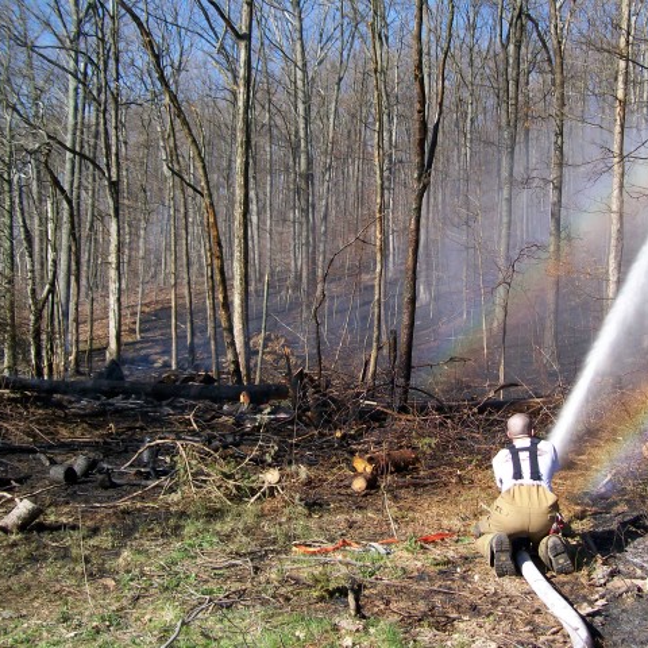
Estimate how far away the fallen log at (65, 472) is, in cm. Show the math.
Edges: (48, 474), (77, 474)
True size ~ 30.3 cm
Size in pixels = 77 - 48 = 29 px
Focal length ~ 710 px
Depth = focal length * true size / size in pixels = 710 * 30.3 / 29 = 741.8 cm
